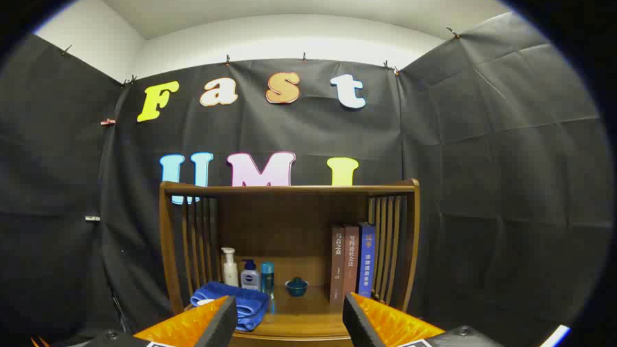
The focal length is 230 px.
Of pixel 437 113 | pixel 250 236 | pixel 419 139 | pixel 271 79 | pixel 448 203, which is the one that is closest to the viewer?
pixel 250 236

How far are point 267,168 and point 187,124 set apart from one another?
22.40 inches

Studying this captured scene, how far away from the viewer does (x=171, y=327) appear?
0.07 metres

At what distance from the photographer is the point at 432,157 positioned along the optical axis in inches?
40.81

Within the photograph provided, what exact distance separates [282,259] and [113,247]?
3.650 ft

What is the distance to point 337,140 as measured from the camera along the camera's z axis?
118.2 cm

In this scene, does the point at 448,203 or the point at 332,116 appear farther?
the point at 332,116

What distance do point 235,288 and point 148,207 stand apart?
2.769 ft

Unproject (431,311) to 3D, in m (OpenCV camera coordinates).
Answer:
(0.635, 0.738, 0.788)

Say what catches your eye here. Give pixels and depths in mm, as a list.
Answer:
- small teal bowl (296, 286): 609 mm
- countertop (299, 325): 429 mm
- folded blue towel (249, 304): 440 mm

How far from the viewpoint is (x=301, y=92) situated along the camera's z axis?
1247 mm

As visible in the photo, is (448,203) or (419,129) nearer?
(448,203)

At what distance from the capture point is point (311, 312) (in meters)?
0.50

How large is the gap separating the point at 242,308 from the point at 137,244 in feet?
3.19

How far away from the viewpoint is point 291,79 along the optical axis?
1268 millimetres

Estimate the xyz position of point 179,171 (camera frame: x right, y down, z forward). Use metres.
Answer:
(-0.688, -0.032, 1.077)

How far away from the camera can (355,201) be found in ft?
2.55

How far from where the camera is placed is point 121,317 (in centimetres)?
78.3
